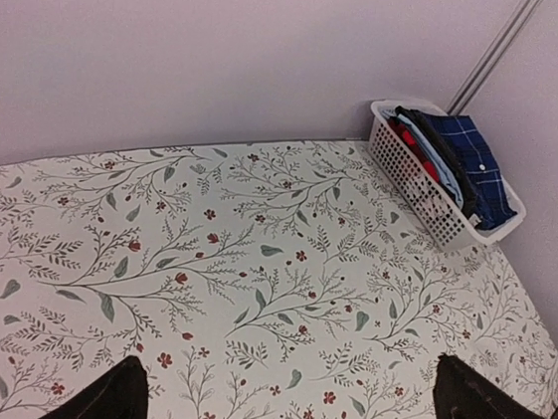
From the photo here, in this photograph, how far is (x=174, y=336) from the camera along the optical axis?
0.355m

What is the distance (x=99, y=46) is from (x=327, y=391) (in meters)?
0.509

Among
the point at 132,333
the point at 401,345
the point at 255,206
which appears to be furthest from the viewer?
the point at 255,206

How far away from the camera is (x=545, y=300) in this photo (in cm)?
59.1

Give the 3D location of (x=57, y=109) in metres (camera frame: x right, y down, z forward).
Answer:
(-0.310, -0.137, 0.390)

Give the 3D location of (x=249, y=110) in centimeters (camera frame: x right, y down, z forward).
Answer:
(-5.0, -16.4, 54.9)

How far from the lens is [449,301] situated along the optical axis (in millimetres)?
512

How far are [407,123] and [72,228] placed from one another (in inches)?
21.36

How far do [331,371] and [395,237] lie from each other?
27.1cm

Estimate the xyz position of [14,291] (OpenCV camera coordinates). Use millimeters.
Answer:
(-315, 97, 311)

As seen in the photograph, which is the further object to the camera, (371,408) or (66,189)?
(66,189)

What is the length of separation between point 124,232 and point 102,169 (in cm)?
11.7

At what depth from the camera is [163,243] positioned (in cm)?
42.1

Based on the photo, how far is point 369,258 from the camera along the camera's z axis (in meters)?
0.514

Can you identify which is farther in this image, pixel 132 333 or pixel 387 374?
pixel 387 374

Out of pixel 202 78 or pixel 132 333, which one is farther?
pixel 202 78

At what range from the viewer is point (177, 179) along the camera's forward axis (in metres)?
0.490

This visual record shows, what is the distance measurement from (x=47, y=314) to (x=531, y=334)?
814 mm

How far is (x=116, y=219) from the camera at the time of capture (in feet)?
1.372

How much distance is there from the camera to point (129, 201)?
0.441 m

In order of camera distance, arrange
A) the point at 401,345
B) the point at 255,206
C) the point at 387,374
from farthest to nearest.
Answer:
1. the point at 255,206
2. the point at 401,345
3. the point at 387,374

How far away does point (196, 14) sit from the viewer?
37.4 cm

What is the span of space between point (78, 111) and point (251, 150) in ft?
0.960
